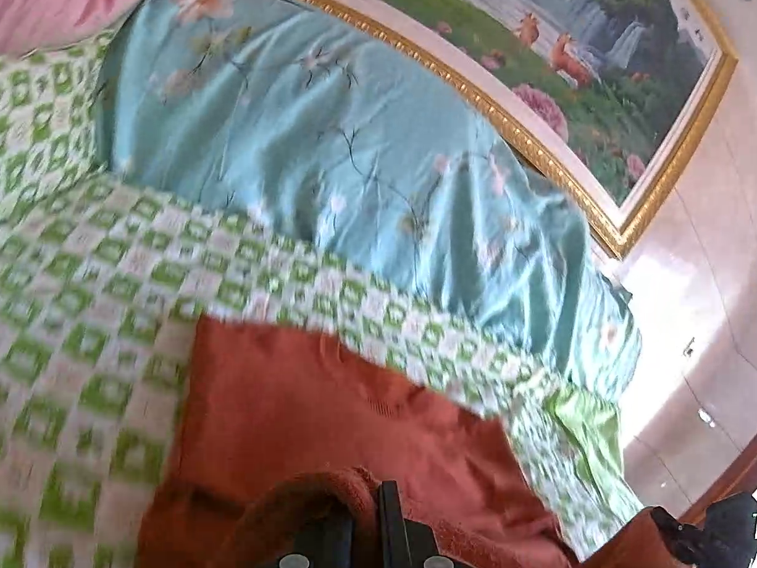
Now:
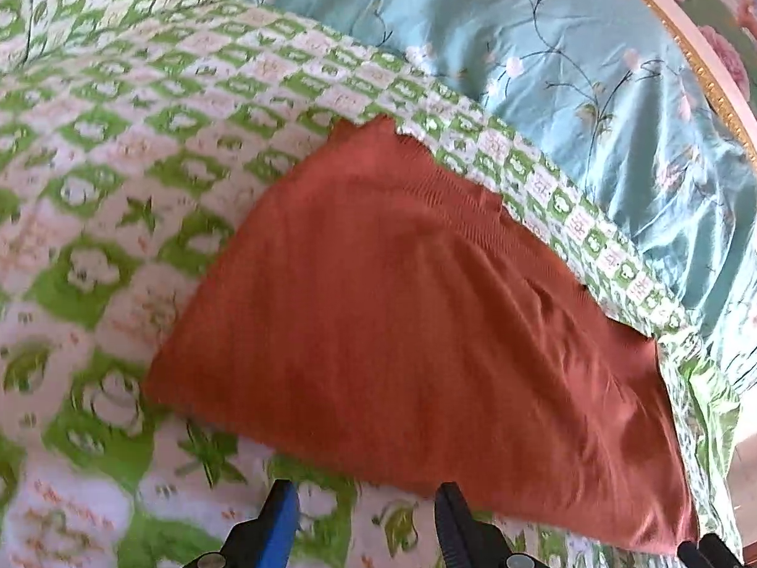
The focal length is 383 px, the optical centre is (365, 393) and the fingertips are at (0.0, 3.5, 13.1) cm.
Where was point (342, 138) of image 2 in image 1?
[208, 329]
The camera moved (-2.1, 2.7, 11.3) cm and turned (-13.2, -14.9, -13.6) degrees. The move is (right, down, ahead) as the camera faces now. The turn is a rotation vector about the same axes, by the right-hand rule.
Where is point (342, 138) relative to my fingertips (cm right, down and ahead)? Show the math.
In image 1: (208, 329)
Lens distortion: too large to triangulate
Depth ≈ 24.4 cm
Right of the camera ≈ -1.8 cm
Down from the camera ≈ -19.4 cm
From the fingertips = (right, down, depth) - fingertips = (-1.8, -19.4, 24.4) - (0.0, 3.5, 13.1) = (-1.8, -22.9, 11.3) cm
Is that point where the fingertips would close? no
